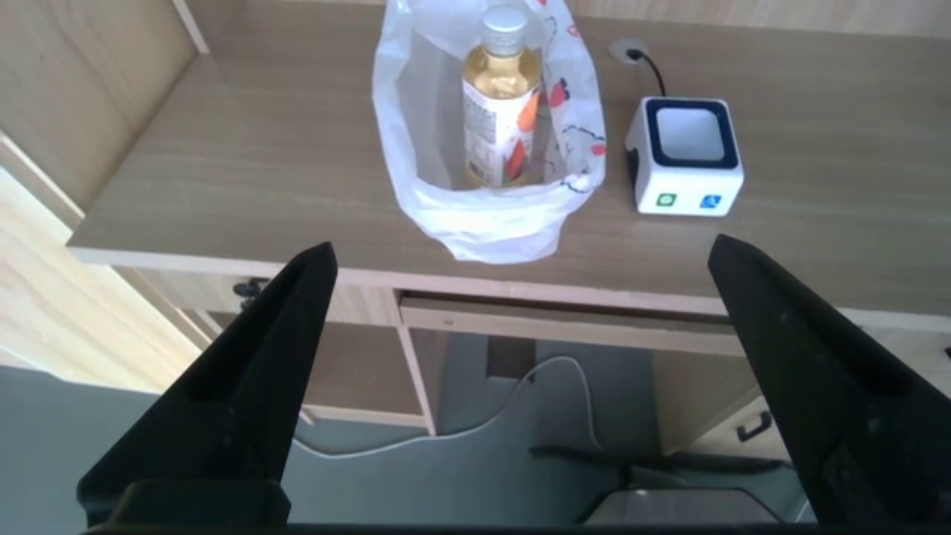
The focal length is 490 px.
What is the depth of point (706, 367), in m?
0.841
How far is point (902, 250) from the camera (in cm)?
48.1
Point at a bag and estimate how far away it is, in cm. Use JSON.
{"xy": [497, 225], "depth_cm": 40.4}
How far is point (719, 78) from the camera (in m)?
0.621
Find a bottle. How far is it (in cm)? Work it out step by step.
Pixel: (502, 66)
Opposite edges: (464, 96), (538, 96)
Apparent span = 538 - 464 = 74 px
Actual span ~ 6.4 cm
Depth = focal length * actual span / apparent span = 490 * 6.4 / 74 = 42.4 cm
